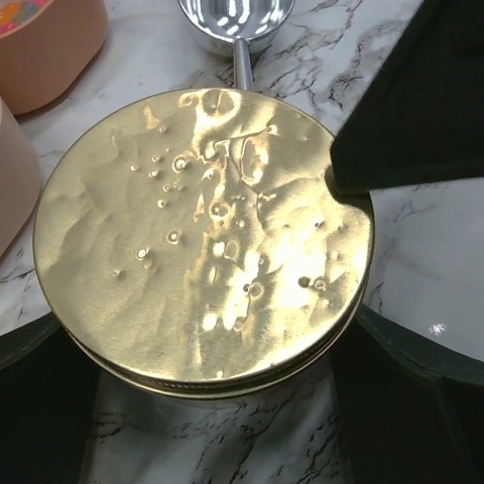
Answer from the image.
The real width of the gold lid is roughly 7.0 cm.
